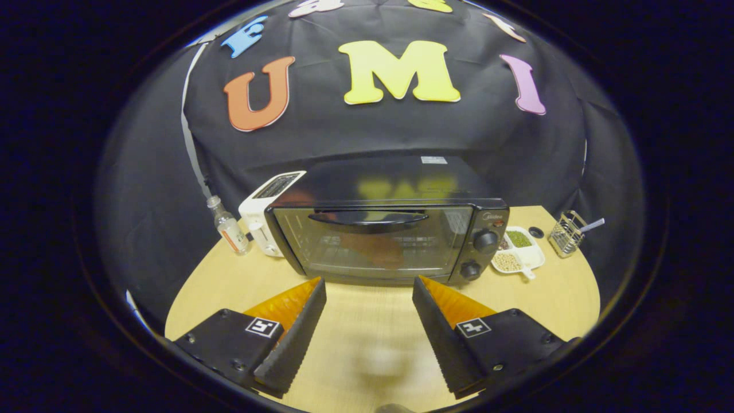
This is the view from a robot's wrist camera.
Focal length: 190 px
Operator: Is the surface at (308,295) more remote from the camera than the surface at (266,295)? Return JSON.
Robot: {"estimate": false}
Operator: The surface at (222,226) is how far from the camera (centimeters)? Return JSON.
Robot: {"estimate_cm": 35}
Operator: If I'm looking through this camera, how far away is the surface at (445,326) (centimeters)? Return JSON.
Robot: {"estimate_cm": 7}
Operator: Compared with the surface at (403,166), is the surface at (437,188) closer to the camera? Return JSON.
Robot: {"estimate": true}
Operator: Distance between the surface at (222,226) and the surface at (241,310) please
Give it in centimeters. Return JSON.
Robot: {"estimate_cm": 25}
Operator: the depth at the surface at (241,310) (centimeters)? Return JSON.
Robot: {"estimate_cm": 25}
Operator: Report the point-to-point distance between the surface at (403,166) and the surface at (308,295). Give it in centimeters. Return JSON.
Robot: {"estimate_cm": 30}
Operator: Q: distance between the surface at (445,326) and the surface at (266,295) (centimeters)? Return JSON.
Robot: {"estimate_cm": 37}
